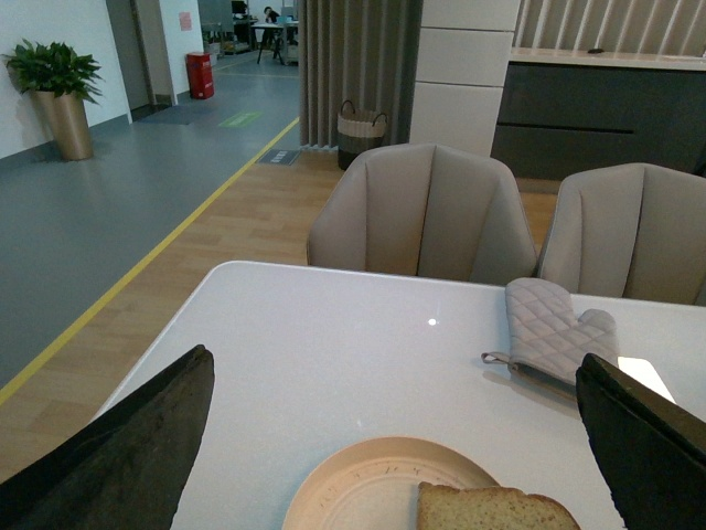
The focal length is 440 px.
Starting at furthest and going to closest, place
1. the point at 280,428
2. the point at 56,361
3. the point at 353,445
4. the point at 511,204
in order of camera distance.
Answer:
the point at 56,361
the point at 511,204
the point at 280,428
the point at 353,445

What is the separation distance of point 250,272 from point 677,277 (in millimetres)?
841

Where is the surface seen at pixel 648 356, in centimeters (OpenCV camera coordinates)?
(42.2, 12.1, 62.3)

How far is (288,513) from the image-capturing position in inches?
15.30

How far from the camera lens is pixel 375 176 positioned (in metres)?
0.89

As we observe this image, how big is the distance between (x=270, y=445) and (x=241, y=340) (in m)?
0.19

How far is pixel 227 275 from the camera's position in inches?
31.68

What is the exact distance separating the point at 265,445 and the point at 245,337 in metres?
0.20

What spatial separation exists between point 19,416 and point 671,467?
174.0 centimetres

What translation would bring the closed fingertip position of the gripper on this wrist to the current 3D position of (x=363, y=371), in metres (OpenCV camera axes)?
(0.006, 0.113, 0.489)

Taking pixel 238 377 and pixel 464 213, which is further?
pixel 464 213

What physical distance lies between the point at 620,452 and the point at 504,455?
44.2cm

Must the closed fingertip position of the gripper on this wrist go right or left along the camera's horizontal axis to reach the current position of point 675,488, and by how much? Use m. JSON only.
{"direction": "right", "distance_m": 0.045}

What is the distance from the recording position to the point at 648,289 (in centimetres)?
89.5

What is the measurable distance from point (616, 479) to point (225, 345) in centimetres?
59.9

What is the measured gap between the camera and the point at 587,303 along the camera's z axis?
2.441 feet

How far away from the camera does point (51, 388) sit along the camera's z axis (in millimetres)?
1462

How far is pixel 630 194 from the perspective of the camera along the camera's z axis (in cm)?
85.5

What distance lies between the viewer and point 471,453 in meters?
0.48

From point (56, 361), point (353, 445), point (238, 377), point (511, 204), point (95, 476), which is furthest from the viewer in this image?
point (56, 361)

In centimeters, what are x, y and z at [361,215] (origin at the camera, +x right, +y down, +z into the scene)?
(1.8, -11.4, 90.7)

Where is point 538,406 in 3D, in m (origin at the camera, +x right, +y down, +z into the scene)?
(0.228, 0.166, 0.536)

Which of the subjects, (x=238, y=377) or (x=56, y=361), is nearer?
(x=238, y=377)

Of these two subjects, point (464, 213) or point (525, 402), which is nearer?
point (525, 402)

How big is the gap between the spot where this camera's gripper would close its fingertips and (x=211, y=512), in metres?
0.41

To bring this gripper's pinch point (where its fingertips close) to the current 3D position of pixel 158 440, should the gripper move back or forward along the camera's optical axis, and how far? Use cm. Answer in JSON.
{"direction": "back", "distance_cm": 2.5}

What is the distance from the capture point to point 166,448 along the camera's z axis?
7.9 centimetres
